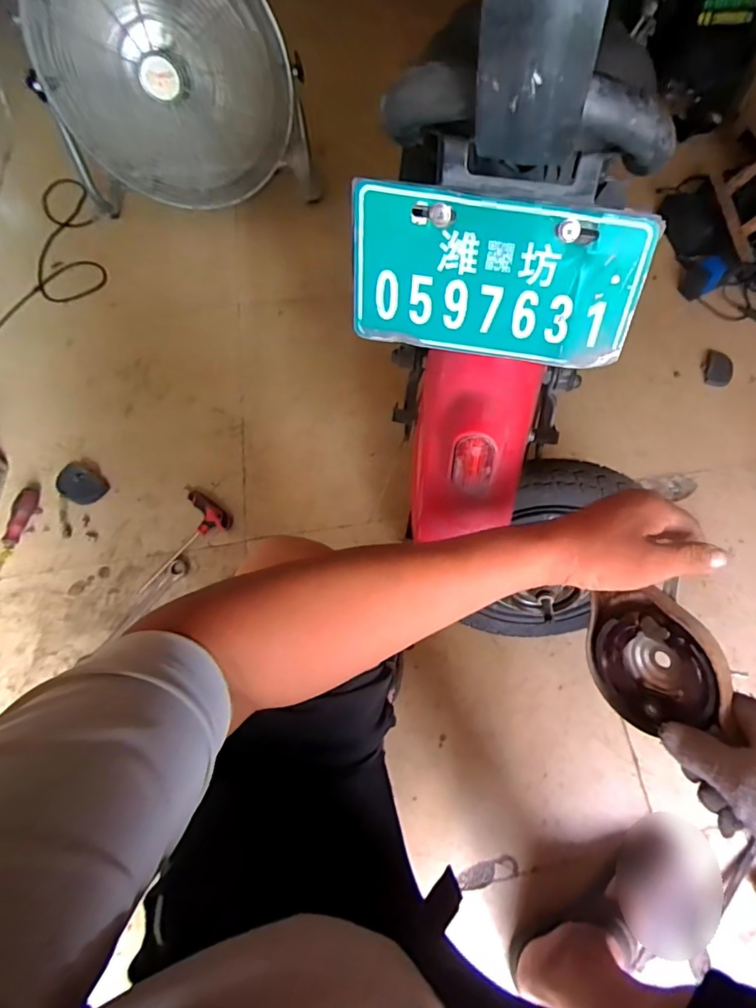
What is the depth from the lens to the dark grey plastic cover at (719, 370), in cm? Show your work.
Opposite edges: (716, 350), (716, 387)
True size across the view ≈ 8.6 cm
Apparent size = 387 − 350 = 37 px
Focal length ≈ 510 px
Depth = focal length × true size ÷ apparent size = 510 × 8.6 ÷ 37 = 118.5 cm
